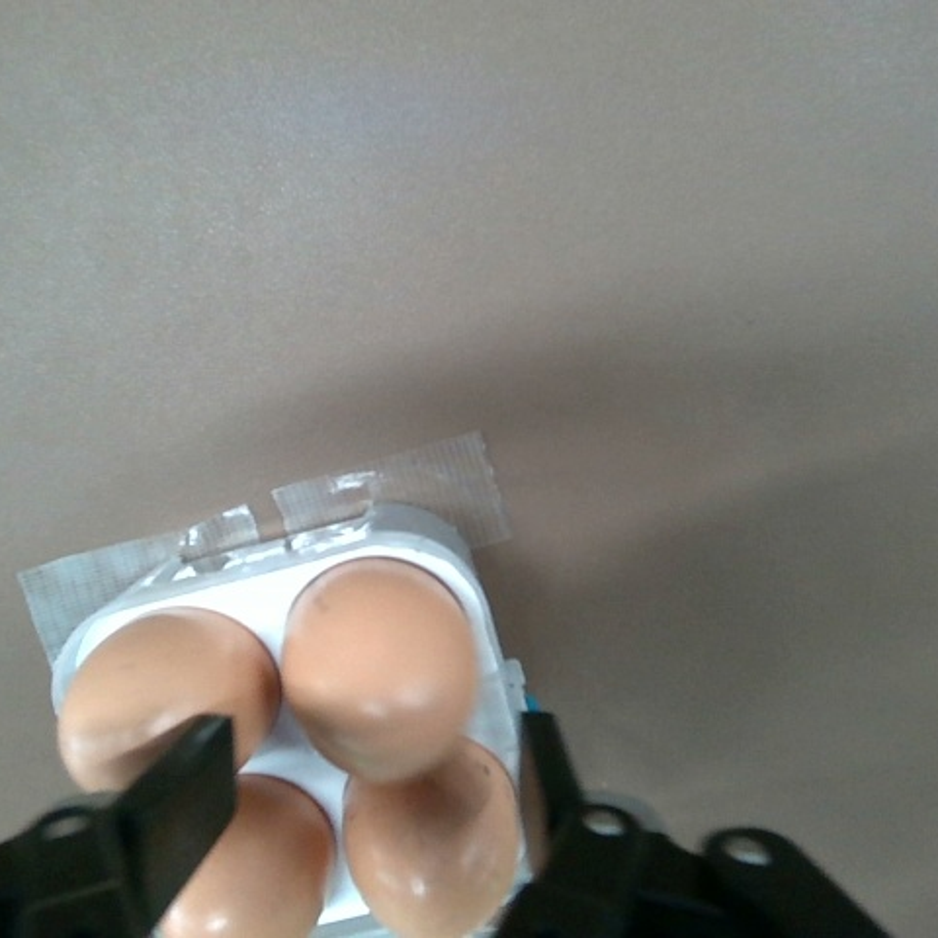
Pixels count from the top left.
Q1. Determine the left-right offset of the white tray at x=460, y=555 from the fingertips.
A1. Estimate: 0.8in to the right.

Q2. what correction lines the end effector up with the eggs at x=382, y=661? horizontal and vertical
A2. Adjust 0.1in to the right and 0.9in up.

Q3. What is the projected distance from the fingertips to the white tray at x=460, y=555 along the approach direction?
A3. 1.0in ahead.

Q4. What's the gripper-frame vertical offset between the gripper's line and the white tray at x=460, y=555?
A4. Roughly 1.4in up.

